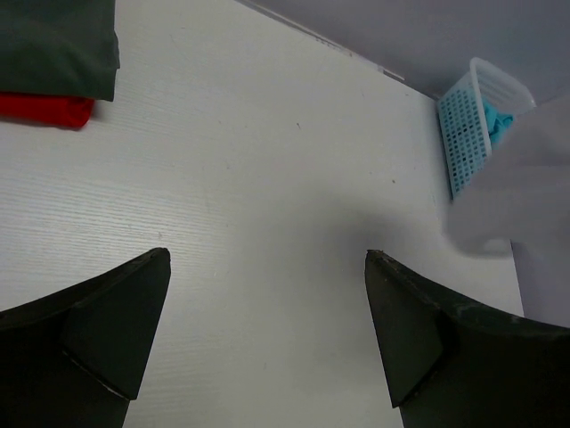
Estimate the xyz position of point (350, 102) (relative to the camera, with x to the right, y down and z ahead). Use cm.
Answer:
(12.2, -19.3, 58.8)

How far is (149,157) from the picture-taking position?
38.4 cm

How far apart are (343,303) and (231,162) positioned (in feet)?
0.800

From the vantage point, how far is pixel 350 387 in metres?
0.459

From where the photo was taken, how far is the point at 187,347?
0.361 metres

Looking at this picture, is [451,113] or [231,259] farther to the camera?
[451,113]

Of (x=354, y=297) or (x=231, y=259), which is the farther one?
(x=354, y=297)

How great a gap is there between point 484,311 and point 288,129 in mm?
447

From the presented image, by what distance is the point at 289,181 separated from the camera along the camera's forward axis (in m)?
0.481

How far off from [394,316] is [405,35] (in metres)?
0.648

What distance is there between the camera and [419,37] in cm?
62.3

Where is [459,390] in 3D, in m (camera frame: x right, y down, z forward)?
(0.037, 0.036, 0.071)

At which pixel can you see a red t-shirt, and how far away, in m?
(45, 109), 0.320 m

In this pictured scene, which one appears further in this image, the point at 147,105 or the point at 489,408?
the point at 147,105

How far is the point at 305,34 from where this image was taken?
0.566 metres

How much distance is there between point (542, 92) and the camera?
2.568ft

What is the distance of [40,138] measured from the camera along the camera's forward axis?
1.086ft

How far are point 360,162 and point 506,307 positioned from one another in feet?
1.501
